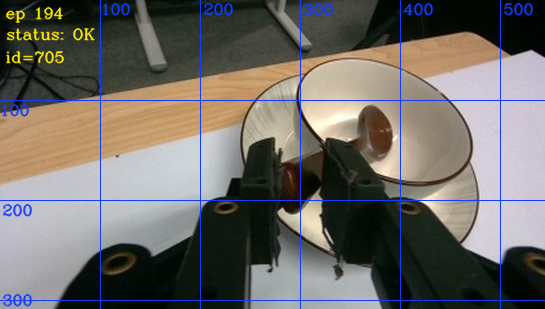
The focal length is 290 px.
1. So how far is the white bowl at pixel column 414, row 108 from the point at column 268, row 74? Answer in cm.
18.1
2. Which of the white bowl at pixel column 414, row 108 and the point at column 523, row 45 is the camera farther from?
point at column 523, row 45
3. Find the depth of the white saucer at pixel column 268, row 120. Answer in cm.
23.8
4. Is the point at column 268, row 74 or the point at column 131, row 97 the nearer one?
point at column 131, row 97
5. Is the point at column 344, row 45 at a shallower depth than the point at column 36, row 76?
No.
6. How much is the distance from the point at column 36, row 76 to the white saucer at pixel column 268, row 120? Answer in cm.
131.5
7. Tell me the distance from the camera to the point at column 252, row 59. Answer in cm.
140.5
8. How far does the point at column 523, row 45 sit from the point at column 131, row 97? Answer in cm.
115.8
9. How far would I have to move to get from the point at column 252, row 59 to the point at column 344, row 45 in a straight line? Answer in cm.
57.5
